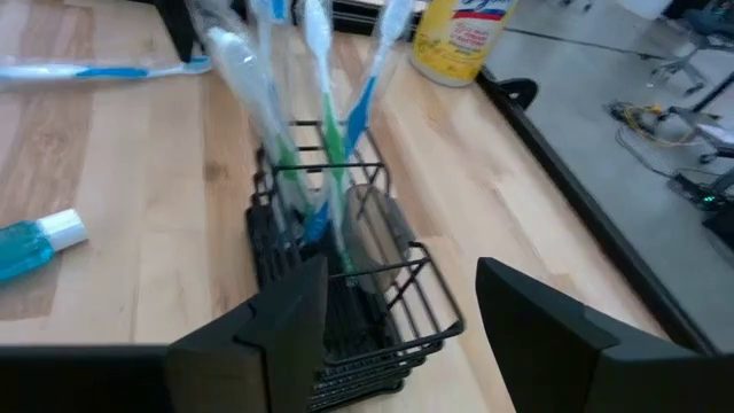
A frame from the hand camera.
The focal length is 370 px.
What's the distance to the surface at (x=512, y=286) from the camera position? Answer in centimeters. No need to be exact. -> I'd say 8 centimeters.
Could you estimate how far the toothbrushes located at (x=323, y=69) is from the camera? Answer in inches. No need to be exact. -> The camera is 9 inches from the toothbrushes located at (x=323, y=69).
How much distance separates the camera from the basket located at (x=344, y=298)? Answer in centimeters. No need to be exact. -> Approximately 28 centimeters.
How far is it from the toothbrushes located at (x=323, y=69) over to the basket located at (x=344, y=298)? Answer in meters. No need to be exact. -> I get 0.16 meters.
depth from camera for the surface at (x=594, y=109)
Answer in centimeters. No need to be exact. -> Roughly 297 centimeters.
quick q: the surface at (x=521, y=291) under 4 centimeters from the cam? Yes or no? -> no
